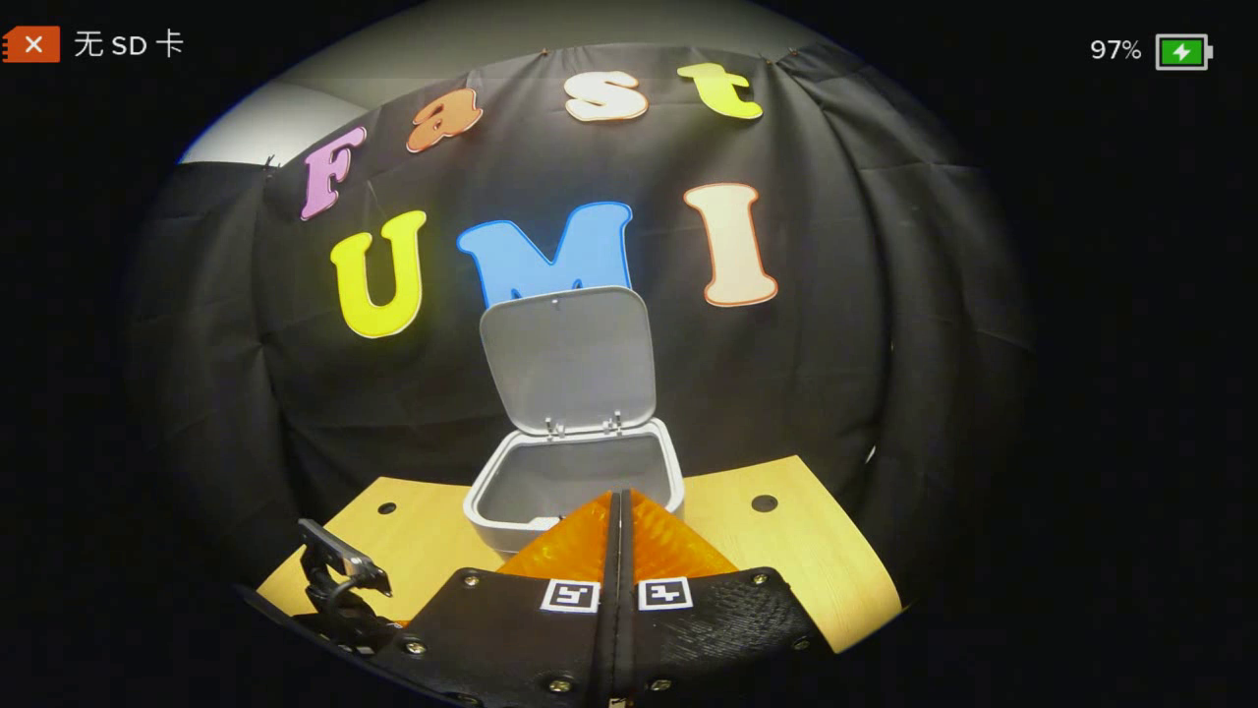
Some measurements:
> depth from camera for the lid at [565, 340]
33.7 cm
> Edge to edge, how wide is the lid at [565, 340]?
18.8 cm
